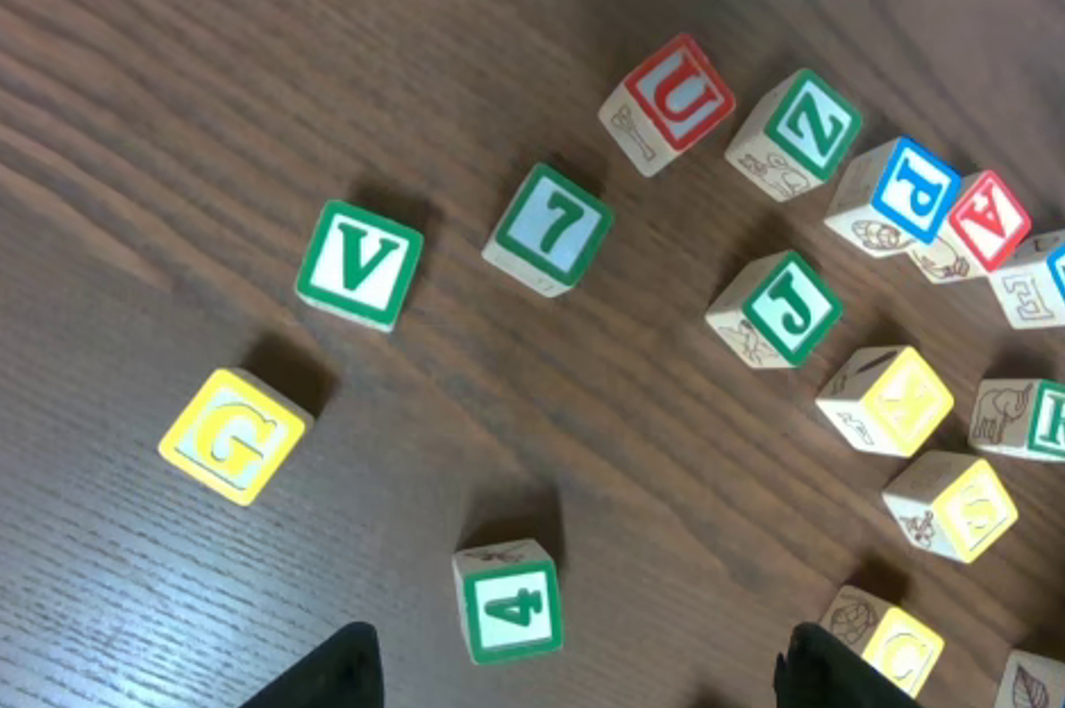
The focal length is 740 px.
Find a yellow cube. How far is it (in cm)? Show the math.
Position in the image: (230, 441)
Endpoints: (201, 479), (269, 388)
Size in the image = sqrt((269 - 201)^2 + (479 - 388)^2) = 114 px
Actual size ≈ 3.2 cm
Distance from the camera = focal length * actual size / size in the image = 740 * 3.2 / 114 = 20.8 cm
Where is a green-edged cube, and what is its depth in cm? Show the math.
Position in the image: (366, 248)
Endpoints: (341, 317), (377, 216)
Size in the image = sqrt((377 - 341)^2 + (317 - 216)^2) = 107 px
Actual size ≈ 3.2 cm
Distance from the camera = focal length * actual size / size in the image = 740 * 3.2 / 107 = 22.1 cm
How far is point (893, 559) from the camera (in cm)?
30.3
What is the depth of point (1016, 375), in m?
0.315
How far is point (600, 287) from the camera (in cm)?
26.8
